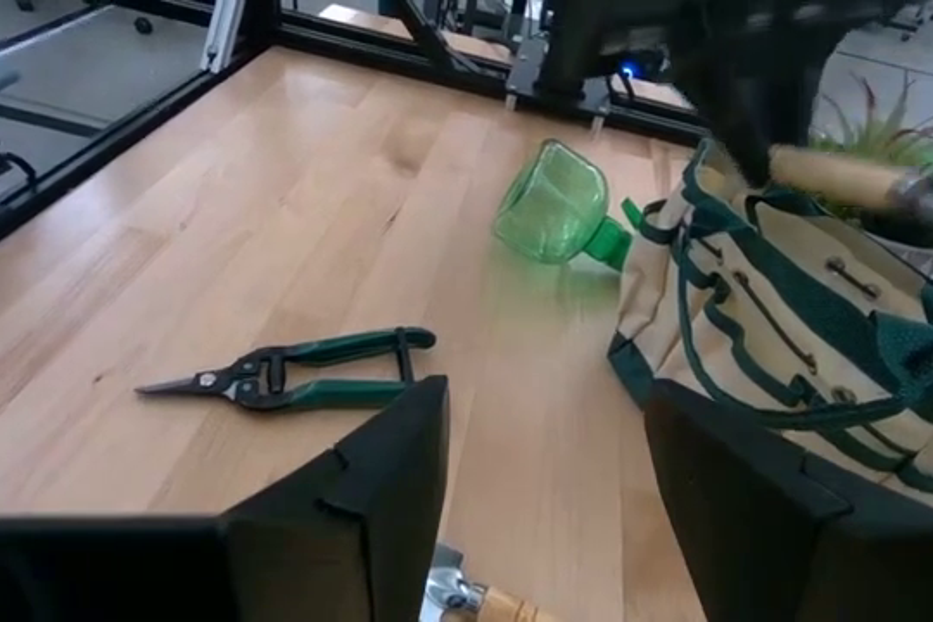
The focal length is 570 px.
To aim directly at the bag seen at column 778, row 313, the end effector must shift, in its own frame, down.
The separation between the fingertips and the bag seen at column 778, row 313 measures 17.4 centimetres.
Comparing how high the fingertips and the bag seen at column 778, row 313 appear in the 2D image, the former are lower.
